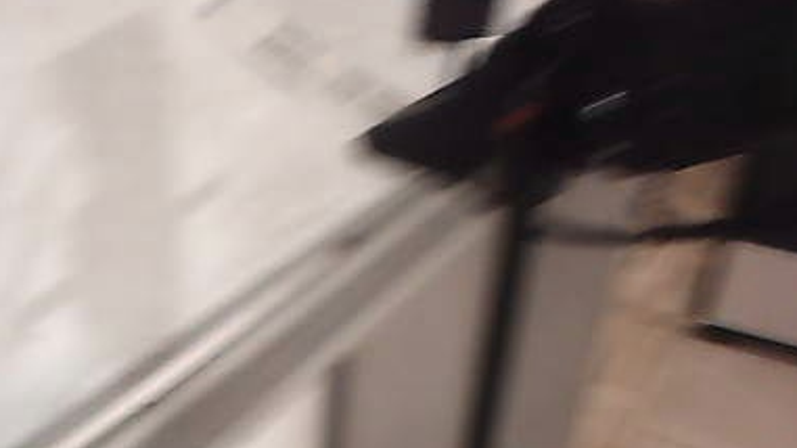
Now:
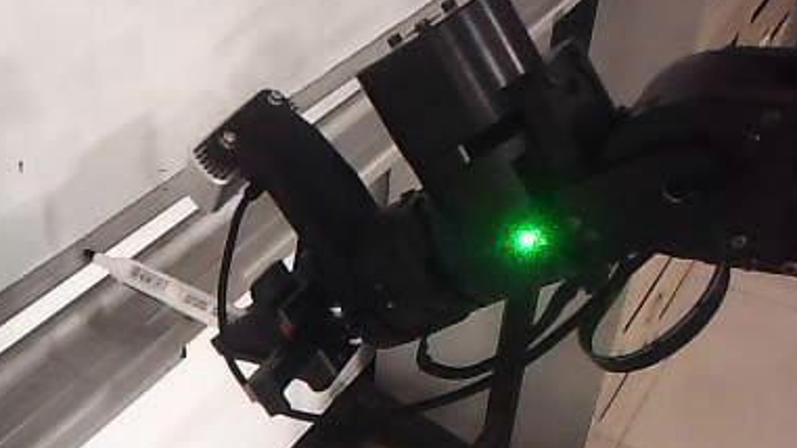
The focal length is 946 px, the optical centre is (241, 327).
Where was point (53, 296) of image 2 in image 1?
out of view
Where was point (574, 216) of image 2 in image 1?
moved
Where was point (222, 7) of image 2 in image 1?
[206, 193]
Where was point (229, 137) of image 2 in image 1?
moved
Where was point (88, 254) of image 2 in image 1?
[78, 419]
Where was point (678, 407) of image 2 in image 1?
out of view
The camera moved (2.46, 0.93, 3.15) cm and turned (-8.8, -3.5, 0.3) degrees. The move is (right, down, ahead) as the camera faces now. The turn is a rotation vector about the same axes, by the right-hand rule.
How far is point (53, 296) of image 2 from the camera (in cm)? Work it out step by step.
Same point in image 1: out of view, so can't triangulate
Estimated depth ~ 51.3 cm
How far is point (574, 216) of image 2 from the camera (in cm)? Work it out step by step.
Same point in image 1: it moved, so can't triangulate
Estimated depth ~ 33.9 cm
